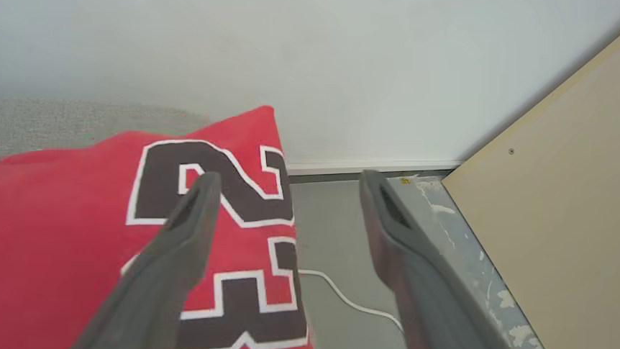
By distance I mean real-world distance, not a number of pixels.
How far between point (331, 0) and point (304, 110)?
0.548 ft

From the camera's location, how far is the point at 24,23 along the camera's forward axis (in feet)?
1.045

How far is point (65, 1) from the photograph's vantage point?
12.48 inches

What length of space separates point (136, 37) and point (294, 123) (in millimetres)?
251

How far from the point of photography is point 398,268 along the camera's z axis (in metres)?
0.080

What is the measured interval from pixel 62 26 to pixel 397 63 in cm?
41.1

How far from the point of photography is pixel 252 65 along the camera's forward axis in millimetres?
439

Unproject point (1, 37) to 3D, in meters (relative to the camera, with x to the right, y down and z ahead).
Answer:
(-0.295, -0.131, 0.320)

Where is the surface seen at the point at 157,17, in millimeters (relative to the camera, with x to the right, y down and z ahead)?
(-157, -162, 357)

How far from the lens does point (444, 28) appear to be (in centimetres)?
49.0

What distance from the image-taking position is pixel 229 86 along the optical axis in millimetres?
455

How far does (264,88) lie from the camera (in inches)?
18.70

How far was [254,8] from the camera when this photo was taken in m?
0.383

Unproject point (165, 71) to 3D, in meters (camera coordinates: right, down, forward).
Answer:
(-0.169, -0.121, 0.407)

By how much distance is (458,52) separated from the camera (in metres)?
0.536
